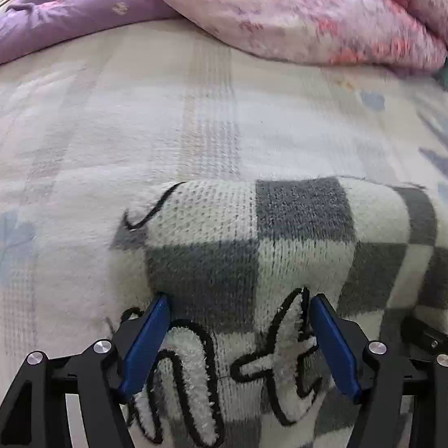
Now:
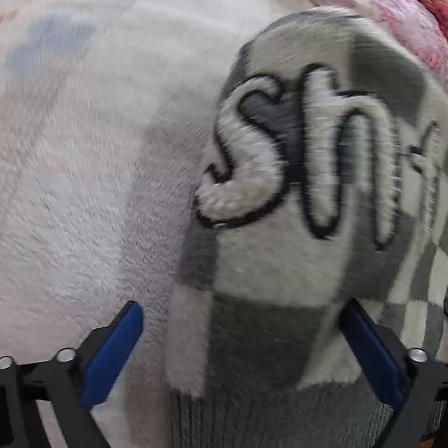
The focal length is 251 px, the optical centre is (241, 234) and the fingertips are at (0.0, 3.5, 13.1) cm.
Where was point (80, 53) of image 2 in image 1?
[34, 259]
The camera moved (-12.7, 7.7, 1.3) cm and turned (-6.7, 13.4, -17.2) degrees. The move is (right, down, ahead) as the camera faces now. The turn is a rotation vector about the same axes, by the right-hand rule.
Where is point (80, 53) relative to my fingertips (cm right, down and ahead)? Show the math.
Same point in image 1: (34, 259)
Lens distortion: too large to triangulate
Depth by eye ≈ 13.2 cm
Right of the camera ≈ -13.1 cm
Down from the camera ≈ -14.7 cm
From the fingertips = (right, down, depth) - fingertips = (-13.1, -14.7, 13.2) - (0.0, 3.5, 13.1) = (-13.1, -18.2, 0.1) cm
Between the fingers? no
